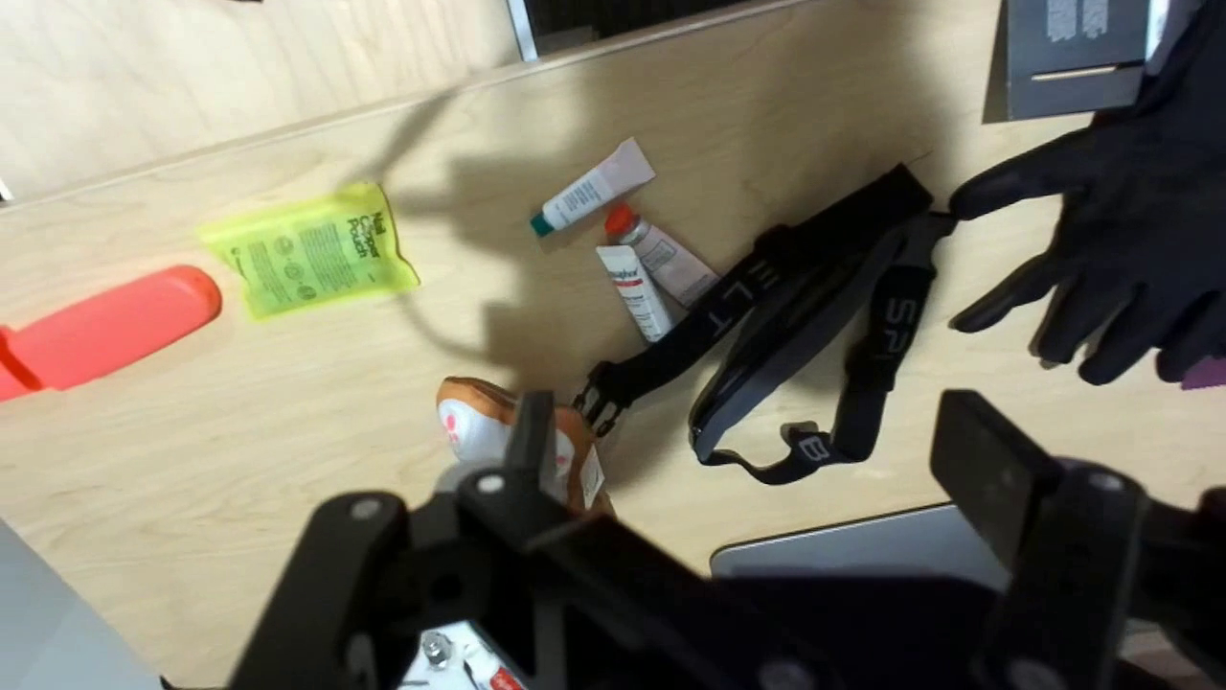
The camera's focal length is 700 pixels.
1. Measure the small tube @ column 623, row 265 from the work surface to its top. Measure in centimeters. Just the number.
1.9
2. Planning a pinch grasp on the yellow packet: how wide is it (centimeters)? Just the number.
5.5
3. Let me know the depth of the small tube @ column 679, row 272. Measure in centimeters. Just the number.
38.9
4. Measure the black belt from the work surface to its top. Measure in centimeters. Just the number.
3.0
